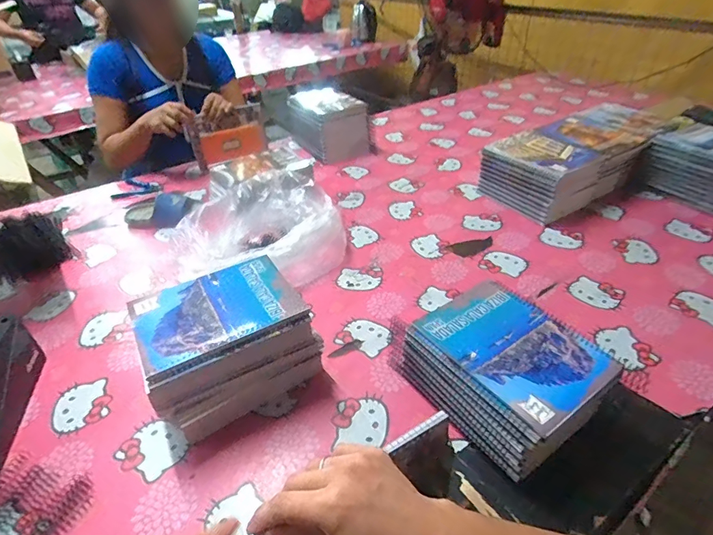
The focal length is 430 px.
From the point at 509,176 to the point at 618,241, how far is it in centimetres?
25.7

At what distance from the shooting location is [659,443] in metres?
0.53

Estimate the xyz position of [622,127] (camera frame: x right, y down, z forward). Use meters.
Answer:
(0.664, -0.350, 1.076)

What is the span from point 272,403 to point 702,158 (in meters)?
1.08

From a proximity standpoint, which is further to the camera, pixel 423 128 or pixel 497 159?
pixel 423 128

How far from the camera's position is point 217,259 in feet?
2.52

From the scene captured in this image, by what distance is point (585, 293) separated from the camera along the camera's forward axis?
0.75 metres

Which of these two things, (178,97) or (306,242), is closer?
(306,242)

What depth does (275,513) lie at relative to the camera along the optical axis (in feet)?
0.97

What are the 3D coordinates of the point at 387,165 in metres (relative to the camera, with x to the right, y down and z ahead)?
(0.086, -0.285, 1.205)

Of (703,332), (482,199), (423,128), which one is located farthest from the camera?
(423,128)

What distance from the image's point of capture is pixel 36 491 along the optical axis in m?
0.50

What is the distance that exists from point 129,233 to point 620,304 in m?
0.98

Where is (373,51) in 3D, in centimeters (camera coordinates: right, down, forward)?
(9.8, -125.6, 249.6)

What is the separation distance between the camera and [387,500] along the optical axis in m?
0.30

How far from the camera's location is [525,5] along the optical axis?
2.40 m

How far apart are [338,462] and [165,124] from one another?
1.01m

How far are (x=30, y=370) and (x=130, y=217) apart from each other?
42.2cm

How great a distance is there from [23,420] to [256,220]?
497 mm

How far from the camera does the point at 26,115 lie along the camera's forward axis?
5.797ft

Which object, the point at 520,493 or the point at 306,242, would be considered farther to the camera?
the point at 306,242

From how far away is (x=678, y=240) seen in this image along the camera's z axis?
880 mm

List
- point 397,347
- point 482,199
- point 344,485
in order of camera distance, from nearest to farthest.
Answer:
point 344,485 → point 397,347 → point 482,199
